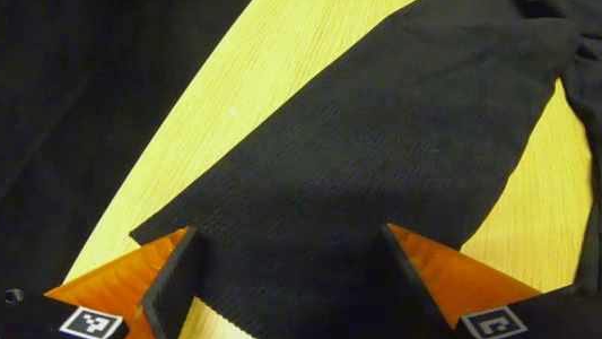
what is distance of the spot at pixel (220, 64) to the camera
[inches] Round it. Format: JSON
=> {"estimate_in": 9}
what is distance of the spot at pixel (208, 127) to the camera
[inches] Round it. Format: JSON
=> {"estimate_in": 8}
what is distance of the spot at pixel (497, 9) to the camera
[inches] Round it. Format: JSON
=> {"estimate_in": 10}
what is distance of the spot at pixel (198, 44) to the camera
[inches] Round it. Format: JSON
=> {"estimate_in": 27}
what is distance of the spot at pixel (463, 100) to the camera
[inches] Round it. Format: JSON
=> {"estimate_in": 8}
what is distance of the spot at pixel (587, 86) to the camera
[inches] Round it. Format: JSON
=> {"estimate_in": 8}
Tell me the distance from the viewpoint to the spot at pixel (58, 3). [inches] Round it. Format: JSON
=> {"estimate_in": 12}
